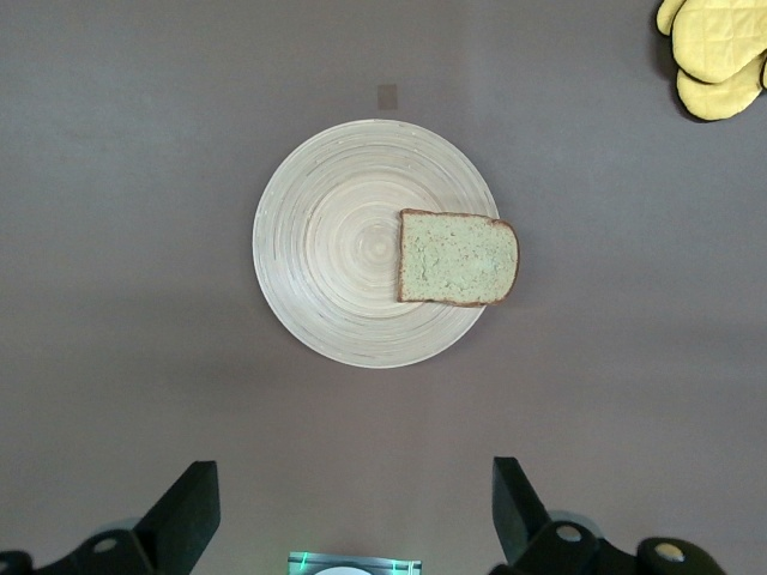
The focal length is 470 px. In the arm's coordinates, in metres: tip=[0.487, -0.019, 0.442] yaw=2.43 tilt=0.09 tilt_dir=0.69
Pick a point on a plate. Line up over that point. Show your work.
Plate: pixel (337, 262)
Where the gripper would land: (384, 279)
Error right in the image ≈ -0.060 m
Error up in the image ≈ 0.022 m
Image right, in the arm's axes = (cos(yaw), sin(yaw)) = (cos(2.43), sin(2.43)) = (-0.757, 0.653)
Image up, in the arm's axes = (-sin(yaw), cos(yaw)) = (-0.653, -0.757)
Move = error right × image right + error up × image up = -0.060 × (-0.757, 0.653) + 0.022 × (-0.653, -0.757) = (0.031, -0.056) m
Target = tip + move = (0.487, -0.019) + (0.031, -0.056) = (0.518, -0.075) m
Length of the move = √(0.031² + (-0.056)²) = 0.064 m
Lined up before the move (within 0.02 m)? 0.064 ≥ 0.02, so no
